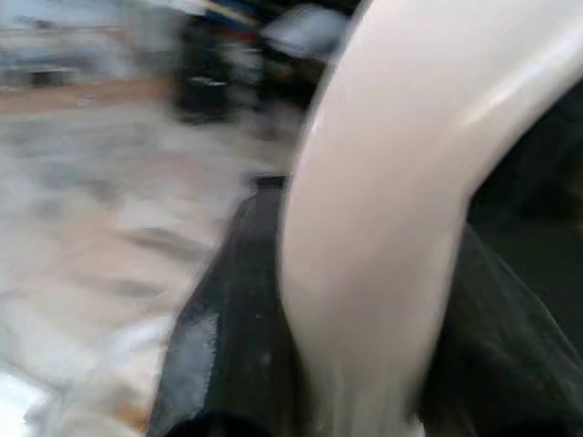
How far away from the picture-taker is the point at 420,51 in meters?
0.070

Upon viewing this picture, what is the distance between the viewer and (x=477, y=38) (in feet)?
0.219

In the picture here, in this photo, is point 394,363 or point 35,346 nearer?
point 394,363

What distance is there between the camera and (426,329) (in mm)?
61

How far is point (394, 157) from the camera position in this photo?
7.3cm

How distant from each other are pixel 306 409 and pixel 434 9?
6.2 centimetres

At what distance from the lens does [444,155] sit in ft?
0.239

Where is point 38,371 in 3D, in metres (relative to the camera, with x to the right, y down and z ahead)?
(-0.502, 0.302, 0.876)

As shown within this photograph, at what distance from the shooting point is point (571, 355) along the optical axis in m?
0.065

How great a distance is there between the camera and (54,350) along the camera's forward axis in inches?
36.09

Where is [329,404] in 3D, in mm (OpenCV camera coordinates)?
(5, 25, 62)

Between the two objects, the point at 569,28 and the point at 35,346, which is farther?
the point at 35,346

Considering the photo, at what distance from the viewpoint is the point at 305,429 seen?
0.063m

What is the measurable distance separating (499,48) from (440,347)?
1.76 inches

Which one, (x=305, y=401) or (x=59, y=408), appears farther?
(x=59, y=408)

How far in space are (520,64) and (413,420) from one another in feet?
0.183

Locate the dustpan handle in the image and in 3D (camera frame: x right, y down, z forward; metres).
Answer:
[407,165], at (0.019, -0.009, 0.073)

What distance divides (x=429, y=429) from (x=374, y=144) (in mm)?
43
